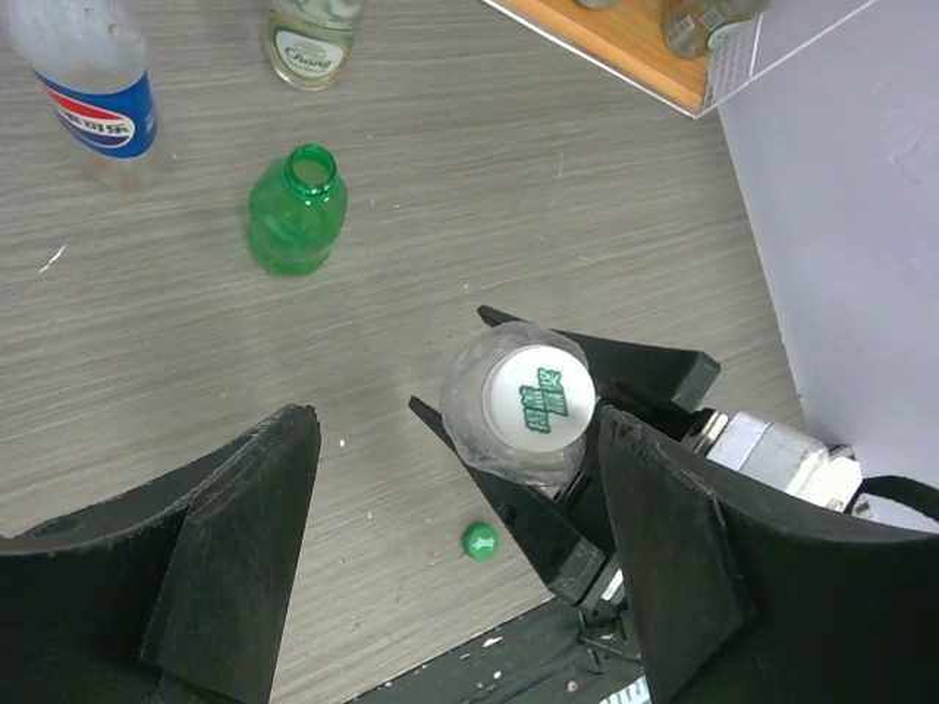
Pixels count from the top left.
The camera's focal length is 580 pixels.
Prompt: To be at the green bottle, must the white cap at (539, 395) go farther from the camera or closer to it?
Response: Farther.

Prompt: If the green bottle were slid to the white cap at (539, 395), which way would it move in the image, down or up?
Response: Down.

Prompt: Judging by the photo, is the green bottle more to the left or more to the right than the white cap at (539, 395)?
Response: Left.

